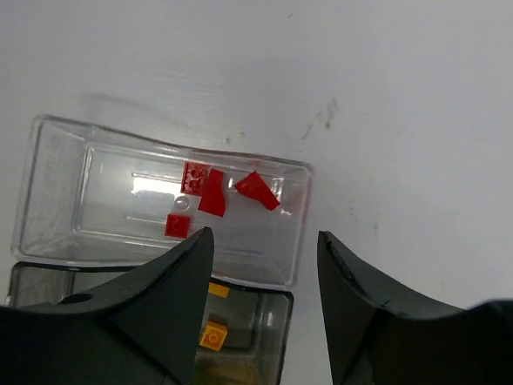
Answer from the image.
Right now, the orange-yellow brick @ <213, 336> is 14.7cm from the gripper tips.
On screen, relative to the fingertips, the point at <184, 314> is lower.
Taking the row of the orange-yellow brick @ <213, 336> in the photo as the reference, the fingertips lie above it.
